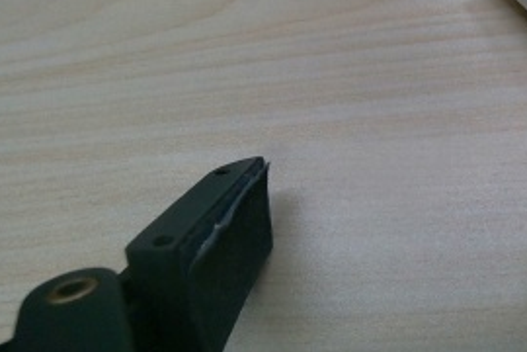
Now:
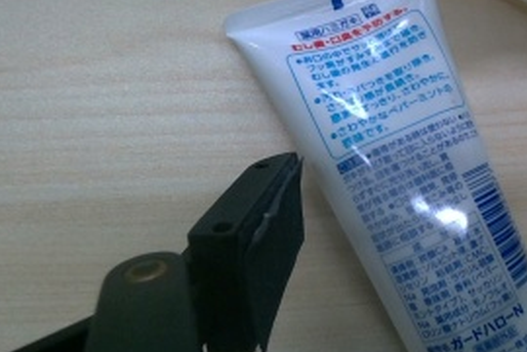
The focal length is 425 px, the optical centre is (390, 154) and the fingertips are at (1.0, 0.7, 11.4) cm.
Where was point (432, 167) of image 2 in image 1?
out of view
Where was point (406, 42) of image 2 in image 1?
out of view
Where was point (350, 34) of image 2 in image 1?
out of view
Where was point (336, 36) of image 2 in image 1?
out of view
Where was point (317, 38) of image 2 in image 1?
out of view
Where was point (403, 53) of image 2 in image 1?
out of view
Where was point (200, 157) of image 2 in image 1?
[463, 75]
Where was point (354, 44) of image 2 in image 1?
out of view
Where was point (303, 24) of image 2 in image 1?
out of view
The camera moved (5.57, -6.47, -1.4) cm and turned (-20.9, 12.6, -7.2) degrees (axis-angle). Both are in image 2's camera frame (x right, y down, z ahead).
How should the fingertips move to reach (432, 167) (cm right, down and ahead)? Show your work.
In image 1: out of view, so can't triangulate
Depth by eye ≈ 10.9 cm
Right of the camera = (x - centre x) * depth / focal length = (432 - 390) * 10.9 / 425 = 1.1 cm
Down from the camera = (y - centre y) * depth / focal length = (167 - 154) * 10.9 / 425 = 0.3 cm
From the fingertips = (right, down, depth) - fingertips = (1.1, 0.3, 10.9) - (1.0, 0.7, 11.4) = (0.1, -0.4, -0.5) cm
Between the fingers? yes
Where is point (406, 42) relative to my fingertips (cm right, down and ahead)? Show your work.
In image 1: out of view, so can't triangulate
Depth by eye ≈ 12.0 cm
Right of the camera = (x - centre x) * depth / focal length = (406 - 390) * 12.0 / 425 = 0.5 cm
Down from the camera = (y - centre y) * depth / focal length = (42 - 154) * 12.0 / 425 = -3.2 cm
From the fingertips = (right, down, depth) - fingertips = (0.5, -3.2, 12.0) - (1.0, 0.7, 11.4) = (-0.5, -3.9, 0.6) cm
Between the fingers? no
